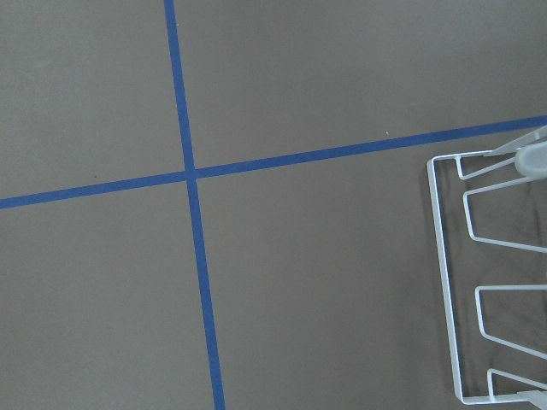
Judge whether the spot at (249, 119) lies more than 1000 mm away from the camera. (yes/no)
No.
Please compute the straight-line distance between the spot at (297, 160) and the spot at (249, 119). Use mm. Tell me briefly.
Straight line: 64 mm.
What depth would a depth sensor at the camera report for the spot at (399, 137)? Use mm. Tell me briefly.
395 mm, roughly.
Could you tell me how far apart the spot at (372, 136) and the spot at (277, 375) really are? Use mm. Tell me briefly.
Straight line: 252 mm.
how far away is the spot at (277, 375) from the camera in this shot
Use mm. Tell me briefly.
About 380 mm.
